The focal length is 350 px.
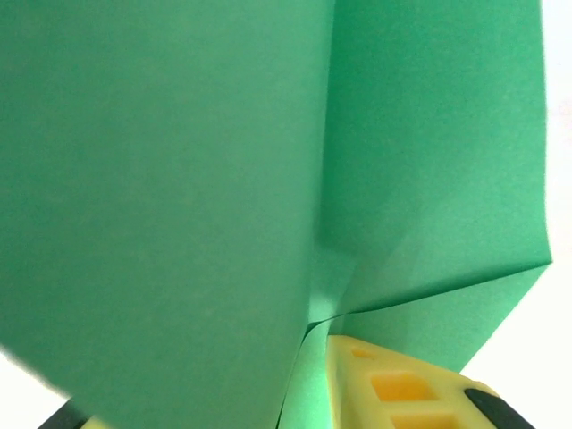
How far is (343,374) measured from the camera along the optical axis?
0.071m

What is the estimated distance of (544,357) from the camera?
0.303ft

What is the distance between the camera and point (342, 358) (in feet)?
0.249

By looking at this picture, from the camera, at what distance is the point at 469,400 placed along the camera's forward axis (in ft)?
0.194

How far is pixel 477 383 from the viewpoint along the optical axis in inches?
2.57

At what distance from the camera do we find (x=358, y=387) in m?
0.064

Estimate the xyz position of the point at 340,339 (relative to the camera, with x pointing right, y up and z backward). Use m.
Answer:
(0.013, -0.029, -0.085)

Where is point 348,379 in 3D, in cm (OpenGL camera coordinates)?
(1.2, -3.1, -6.8)

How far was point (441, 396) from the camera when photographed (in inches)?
2.40

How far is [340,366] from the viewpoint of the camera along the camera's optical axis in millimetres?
74

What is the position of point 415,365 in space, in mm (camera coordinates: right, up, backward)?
(26, -30, -72)

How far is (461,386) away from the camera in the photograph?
0.064m

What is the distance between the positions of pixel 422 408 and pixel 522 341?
2.01 inches
